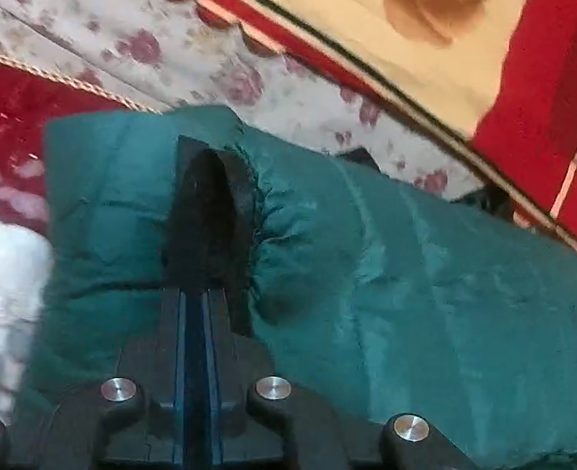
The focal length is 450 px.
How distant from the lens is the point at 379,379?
0.150 m

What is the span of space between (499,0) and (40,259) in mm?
383

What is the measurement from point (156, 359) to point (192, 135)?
133mm

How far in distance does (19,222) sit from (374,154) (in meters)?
0.264

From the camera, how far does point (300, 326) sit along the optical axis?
0.495 feet

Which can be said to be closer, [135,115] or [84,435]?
[84,435]

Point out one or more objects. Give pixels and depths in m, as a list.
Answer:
- dark green quilted puffer jacket (446, 303): 0.182 m

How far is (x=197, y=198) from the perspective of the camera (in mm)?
150

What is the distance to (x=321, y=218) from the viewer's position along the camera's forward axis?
175 millimetres

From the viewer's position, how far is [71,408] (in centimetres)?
6.7

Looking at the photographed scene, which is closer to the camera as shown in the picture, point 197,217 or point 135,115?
point 197,217

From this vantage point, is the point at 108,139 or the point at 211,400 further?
the point at 108,139

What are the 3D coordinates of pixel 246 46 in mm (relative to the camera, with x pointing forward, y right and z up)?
(289, -26, 129)

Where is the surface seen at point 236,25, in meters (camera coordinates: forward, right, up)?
(0.280, -0.031, 0.142)

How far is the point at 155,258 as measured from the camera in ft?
0.525

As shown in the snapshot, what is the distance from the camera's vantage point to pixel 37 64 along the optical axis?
273 mm

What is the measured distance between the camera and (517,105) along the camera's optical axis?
0.339m
